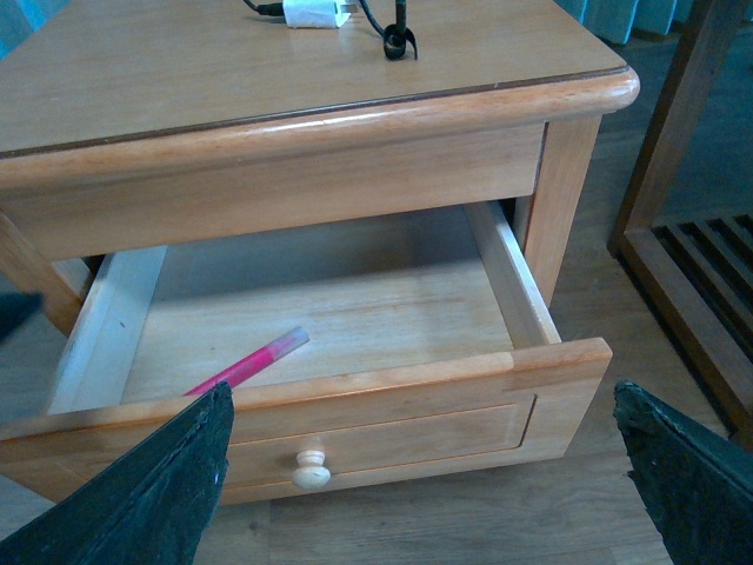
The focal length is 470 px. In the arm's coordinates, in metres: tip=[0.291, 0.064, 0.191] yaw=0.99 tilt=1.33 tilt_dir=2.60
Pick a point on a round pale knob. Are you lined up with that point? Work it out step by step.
Round pale knob: at (311, 469)
Going straight down, the gripper lands at: (425, 481)
Gap right in the picture ≈ -0.075 m
Gap up in the picture ≈ 0.075 m
Picture right, in the arm's axes = (cos(yaw), sin(yaw)) = (cos(0.99), sin(0.99)) = (0.549, 0.836)
Picture up, in the arm's axes = (-sin(yaw), cos(yaw)) = (-0.836, 0.549)
Move = gap right × picture right + gap up × picture up = -0.075 × (0.549, 0.836) + 0.075 × (-0.836, 0.549) = (-0.104, -0.022) m
Target = tip + move = (0.291, 0.064) + (-0.104, -0.022) = (0.187, 0.042) m
Distance to move = √((-0.104)² + (-0.022)²) = 0.106 m
Lined up (within 0.02 m)? 0.106 ≥ 0.02, so no
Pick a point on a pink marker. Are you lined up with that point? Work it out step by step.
Pink marker: at (247, 363)
Going straight down, the gripper lands at: (425, 481)
Gap right in the picture ≈ -0.147 m
Gap up in the picture ≈ 0.182 m
Picture right, in the arm's axes = (cos(yaw), sin(yaw)) = (cos(0.99), sin(0.99)) = (0.549, 0.836)
Picture up, in the arm's axes = (-sin(yaw), cos(yaw)) = (-0.836, 0.549)
Move = gap right × picture right + gap up × picture up = -0.147 × (0.549, 0.836) + 0.182 × (-0.836, 0.549) = (-0.233, -0.023) m
Target = tip + move = (0.291, 0.064) + (-0.233, -0.023) = (0.058, 0.041) m
Distance to move = √((-0.233)² + (-0.023)²) = 0.234 m
Lined up (within 0.02 m)? 0.234 ≥ 0.02, so no
